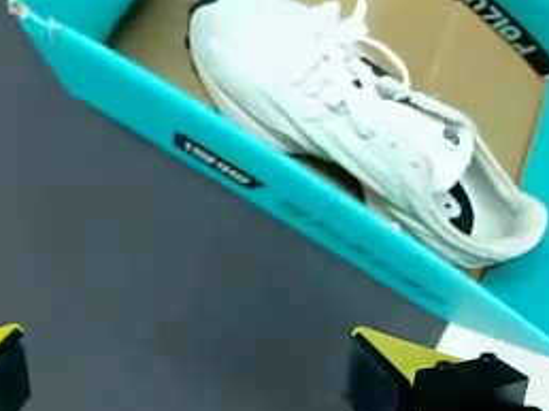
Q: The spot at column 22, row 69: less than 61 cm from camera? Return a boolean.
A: True
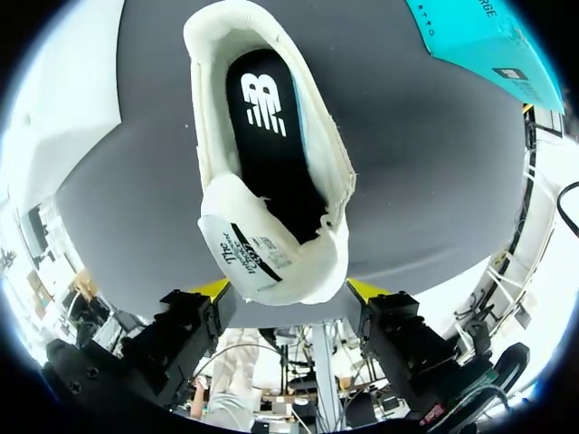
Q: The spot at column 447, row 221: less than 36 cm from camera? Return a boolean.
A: True
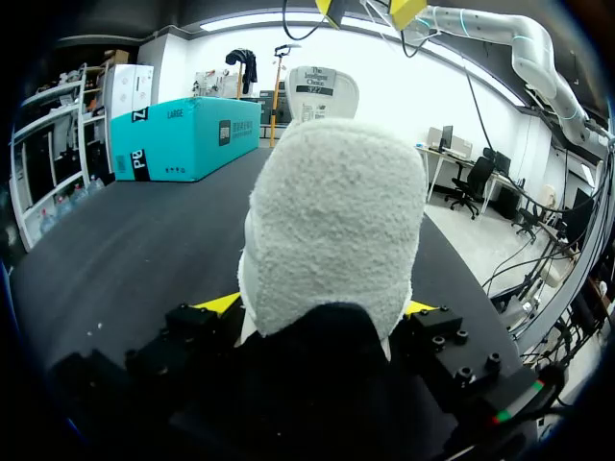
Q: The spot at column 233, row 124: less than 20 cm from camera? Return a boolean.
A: False
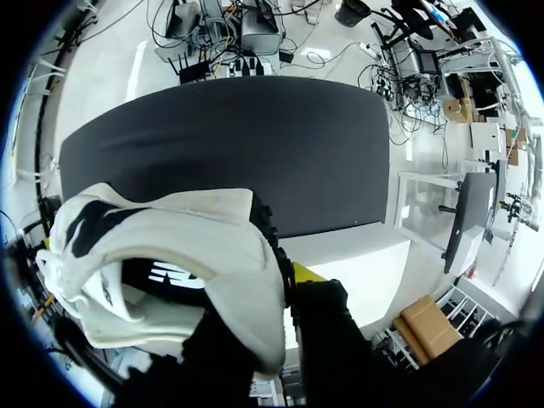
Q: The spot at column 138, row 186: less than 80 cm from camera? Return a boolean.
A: True
